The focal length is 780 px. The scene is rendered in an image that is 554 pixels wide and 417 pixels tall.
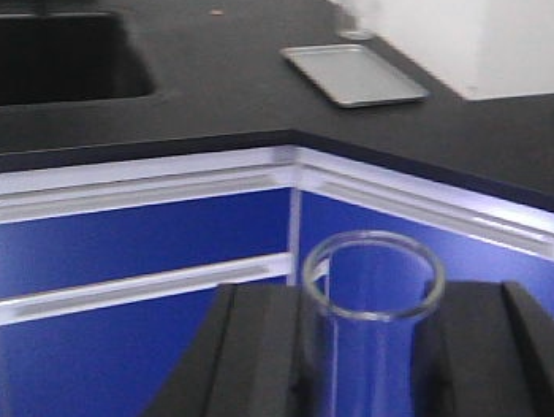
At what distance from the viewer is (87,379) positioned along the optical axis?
1.151 metres

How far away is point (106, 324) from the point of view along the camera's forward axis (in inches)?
43.93

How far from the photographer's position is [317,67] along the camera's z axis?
1212 mm

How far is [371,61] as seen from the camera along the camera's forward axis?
1.253m

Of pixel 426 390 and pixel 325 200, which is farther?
pixel 325 200

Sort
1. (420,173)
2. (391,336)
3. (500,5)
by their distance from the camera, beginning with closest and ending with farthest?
(391,336)
(420,173)
(500,5)

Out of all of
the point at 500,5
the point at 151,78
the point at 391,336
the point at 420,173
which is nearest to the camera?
the point at 391,336

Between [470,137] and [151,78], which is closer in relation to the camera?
[470,137]

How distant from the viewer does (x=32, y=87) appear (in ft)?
4.679

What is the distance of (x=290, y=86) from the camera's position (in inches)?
45.29

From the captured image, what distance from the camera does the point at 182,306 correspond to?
1143 mm

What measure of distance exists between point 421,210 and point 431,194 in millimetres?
31

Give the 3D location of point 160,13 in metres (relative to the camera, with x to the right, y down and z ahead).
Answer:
(-0.211, -0.354, 1.426)

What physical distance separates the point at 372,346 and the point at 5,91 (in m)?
1.421

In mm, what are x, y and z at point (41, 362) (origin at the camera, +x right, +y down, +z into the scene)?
(-308, 201, 1112)

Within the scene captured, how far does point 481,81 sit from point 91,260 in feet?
1.971

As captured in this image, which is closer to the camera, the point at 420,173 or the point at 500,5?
the point at 420,173

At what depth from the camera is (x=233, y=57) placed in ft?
4.079

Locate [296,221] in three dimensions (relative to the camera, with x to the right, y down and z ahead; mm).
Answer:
(29, 19, 1132)

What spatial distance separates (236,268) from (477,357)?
1046 millimetres

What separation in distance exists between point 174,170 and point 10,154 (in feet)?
0.641

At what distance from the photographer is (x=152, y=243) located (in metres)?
1.075
